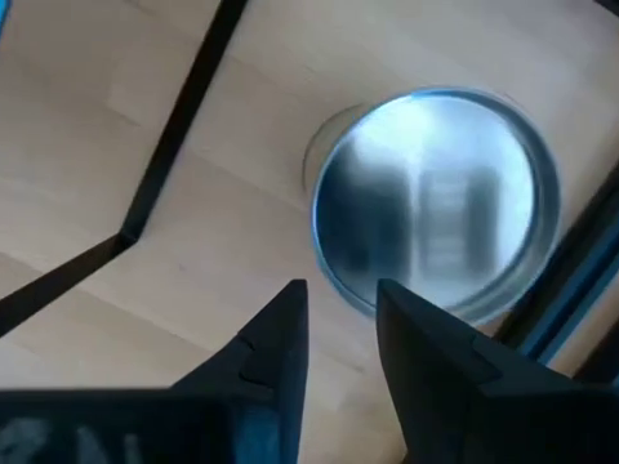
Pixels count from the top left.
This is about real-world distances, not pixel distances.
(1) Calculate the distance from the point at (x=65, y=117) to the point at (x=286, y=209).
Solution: My estimate is 5 inches.
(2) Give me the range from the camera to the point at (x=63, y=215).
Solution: Roughly 8 inches from the viewpoint.
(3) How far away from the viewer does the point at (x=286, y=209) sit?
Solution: Maybe 8 inches.
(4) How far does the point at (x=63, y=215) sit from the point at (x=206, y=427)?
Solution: Just about 8 inches.
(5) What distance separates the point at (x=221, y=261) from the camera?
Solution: 8 inches or so.
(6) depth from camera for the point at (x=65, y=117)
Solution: Roughly 8 inches from the viewpoint.
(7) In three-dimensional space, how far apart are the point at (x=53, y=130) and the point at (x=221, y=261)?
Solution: It's about 4 inches.
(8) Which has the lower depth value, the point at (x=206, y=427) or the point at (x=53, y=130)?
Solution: The point at (x=206, y=427) is closer.
